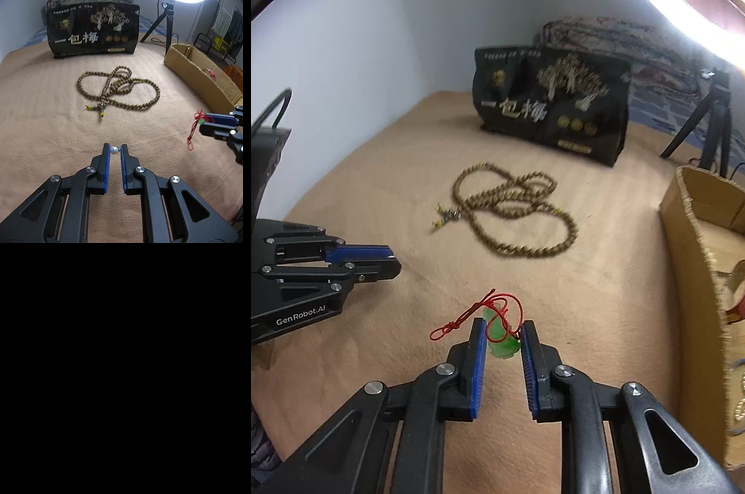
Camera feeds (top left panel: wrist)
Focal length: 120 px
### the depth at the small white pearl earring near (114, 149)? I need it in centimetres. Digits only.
14.6

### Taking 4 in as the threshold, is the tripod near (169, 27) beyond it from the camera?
Yes.

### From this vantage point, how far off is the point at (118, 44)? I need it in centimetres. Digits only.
25.4

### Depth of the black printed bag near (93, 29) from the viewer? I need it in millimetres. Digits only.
211

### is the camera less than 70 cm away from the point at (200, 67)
Yes.

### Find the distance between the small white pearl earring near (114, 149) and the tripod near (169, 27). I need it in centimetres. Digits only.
38.3

